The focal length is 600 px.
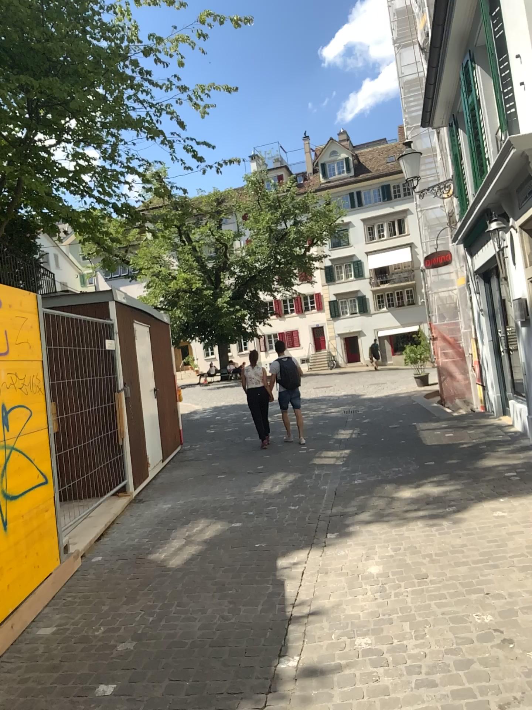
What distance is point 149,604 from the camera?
3781mm

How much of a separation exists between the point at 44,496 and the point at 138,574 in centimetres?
89

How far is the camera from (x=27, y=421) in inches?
154

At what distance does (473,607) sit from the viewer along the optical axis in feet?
10.0

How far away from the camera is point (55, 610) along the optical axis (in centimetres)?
386

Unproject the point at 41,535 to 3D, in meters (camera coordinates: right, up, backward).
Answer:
(-1.53, -1.24, -4.04)

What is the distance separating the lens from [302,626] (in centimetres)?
320

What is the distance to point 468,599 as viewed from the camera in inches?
125

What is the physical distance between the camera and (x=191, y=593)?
12.7 ft

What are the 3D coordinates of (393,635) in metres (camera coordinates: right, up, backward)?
(0.62, -1.39, -2.93)

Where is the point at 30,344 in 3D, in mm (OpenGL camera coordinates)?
(-1609, 61, -4051)

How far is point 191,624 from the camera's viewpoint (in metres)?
3.44

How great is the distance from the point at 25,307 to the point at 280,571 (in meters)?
2.49

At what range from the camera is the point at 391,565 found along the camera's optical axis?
12.5 feet
